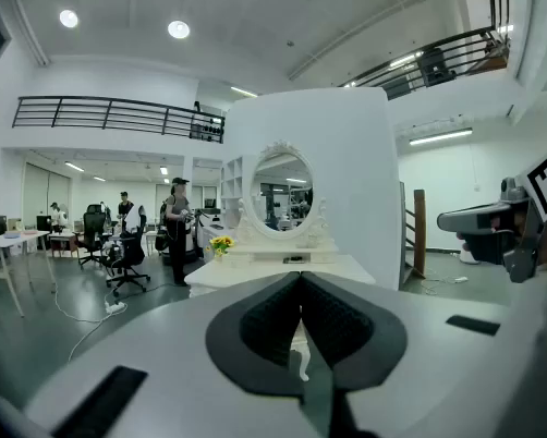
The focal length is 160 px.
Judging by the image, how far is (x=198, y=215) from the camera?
3623 millimetres

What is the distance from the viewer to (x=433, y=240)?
2558 millimetres

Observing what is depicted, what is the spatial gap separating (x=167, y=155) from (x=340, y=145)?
3.946 m

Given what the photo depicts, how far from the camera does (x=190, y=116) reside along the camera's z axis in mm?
3690

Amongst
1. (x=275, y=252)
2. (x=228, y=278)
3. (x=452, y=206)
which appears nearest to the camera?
(x=228, y=278)

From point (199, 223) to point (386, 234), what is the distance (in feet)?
11.430

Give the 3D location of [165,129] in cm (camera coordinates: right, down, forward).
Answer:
(-270.7, -205.4, 334.7)

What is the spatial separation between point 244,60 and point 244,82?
655mm

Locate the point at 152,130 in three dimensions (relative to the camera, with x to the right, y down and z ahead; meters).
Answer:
(-2.947, -1.952, 3.171)

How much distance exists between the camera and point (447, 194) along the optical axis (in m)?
2.210

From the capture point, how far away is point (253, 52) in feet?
10.674

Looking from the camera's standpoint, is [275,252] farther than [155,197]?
No

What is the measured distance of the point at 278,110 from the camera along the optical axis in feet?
6.351

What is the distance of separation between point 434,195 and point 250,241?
12.159ft

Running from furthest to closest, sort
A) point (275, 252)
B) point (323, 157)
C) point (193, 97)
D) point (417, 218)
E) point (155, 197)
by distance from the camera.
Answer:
point (155, 197) → point (193, 97) → point (417, 218) → point (323, 157) → point (275, 252)

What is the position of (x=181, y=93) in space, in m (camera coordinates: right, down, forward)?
(-2.611, -3.226, 3.443)

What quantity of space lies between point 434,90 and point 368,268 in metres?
3.165

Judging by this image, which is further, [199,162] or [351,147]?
[199,162]

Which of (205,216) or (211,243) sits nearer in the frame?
(211,243)

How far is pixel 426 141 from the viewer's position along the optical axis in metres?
2.266

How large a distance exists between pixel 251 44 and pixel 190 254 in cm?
545.4

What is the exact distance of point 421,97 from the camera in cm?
169.8

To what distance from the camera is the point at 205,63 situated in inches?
127.91
